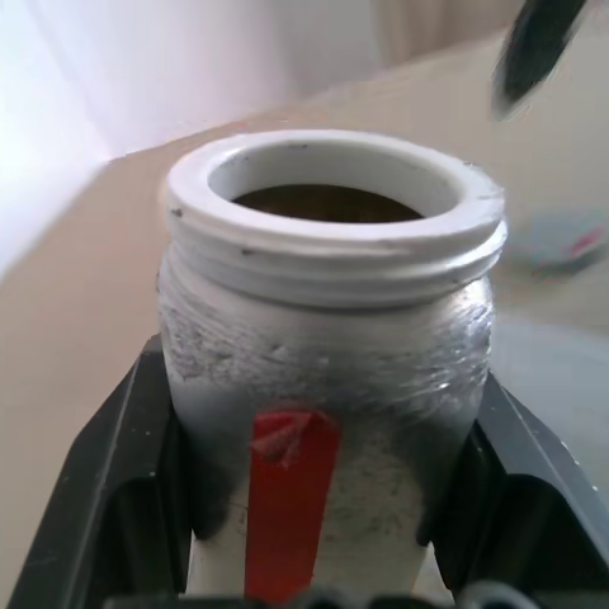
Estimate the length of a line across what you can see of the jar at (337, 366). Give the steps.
Real size: about 4.1 cm
Edges: (166, 366), (487, 366)
Size in pixels = 487 - 166 = 321 px
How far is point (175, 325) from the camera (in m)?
0.061
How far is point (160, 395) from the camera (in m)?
0.069
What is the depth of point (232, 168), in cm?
6.5
